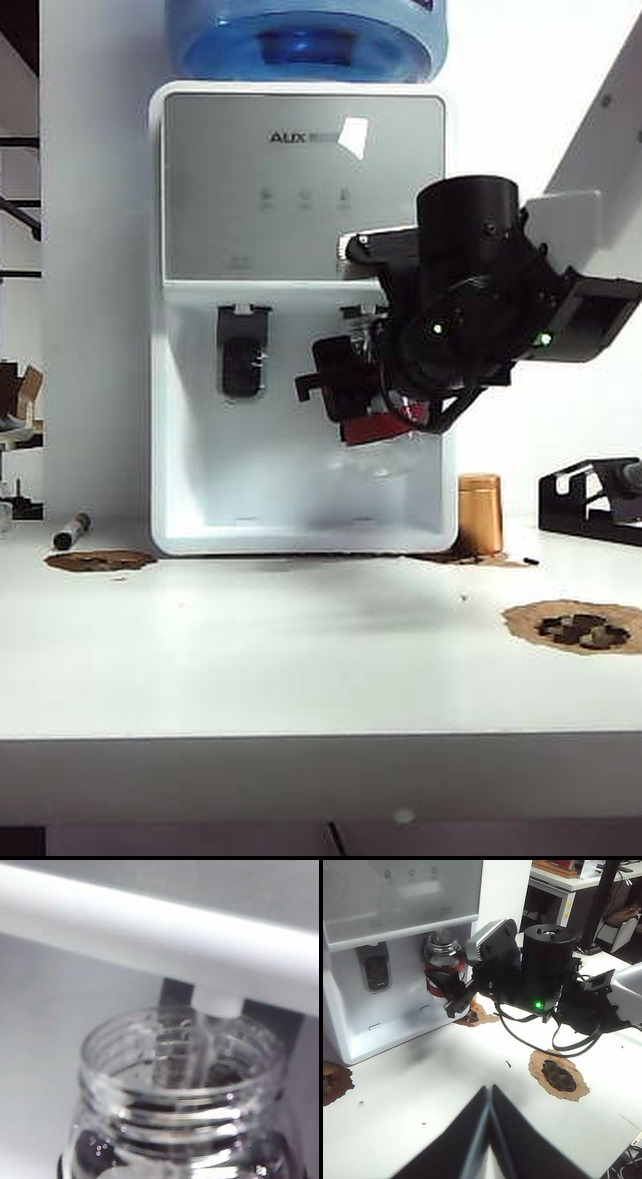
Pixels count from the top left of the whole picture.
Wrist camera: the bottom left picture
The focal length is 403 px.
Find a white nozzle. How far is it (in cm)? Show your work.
Position in the image: (217, 1001)
Edge pixels: (192, 996), (241, 1011)
Apparent span = √((241 - 192)² + (1011 - 996)²) = 51 px
Actual span ≈ 1.1 cm
Depth = focal length · actual span / apparent span = 403 · 1.1 / 51 = 8.7 cm
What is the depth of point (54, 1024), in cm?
12.7
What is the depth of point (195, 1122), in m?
0.084
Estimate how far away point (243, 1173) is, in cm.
8.3
